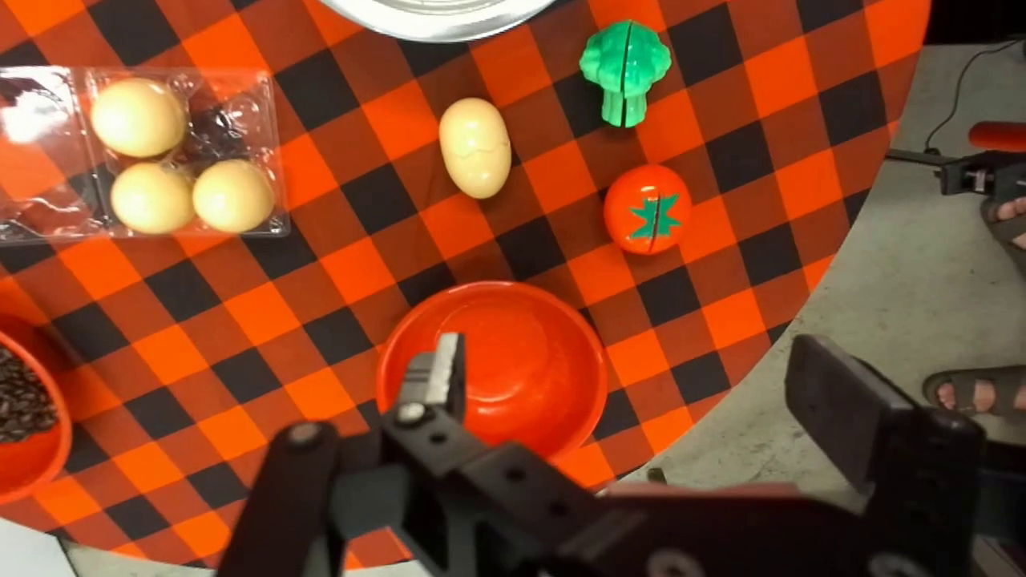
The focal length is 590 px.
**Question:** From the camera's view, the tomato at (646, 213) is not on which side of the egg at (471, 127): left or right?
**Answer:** Left

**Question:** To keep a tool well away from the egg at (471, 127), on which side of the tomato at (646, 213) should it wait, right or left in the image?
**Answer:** Right

